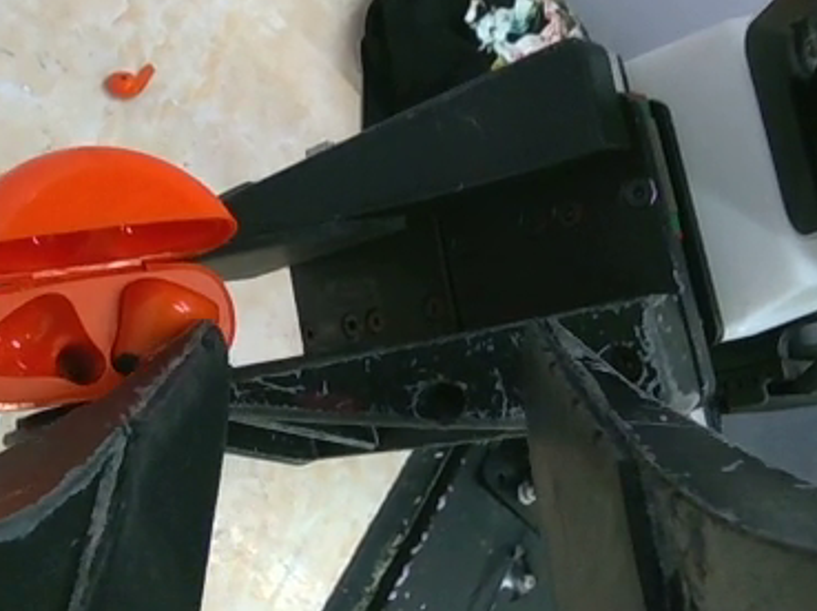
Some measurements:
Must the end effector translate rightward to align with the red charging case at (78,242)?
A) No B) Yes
A
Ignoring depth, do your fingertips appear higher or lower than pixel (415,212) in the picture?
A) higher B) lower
B
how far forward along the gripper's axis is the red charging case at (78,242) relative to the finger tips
9 millimetres.
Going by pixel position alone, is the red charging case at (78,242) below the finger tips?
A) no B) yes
A
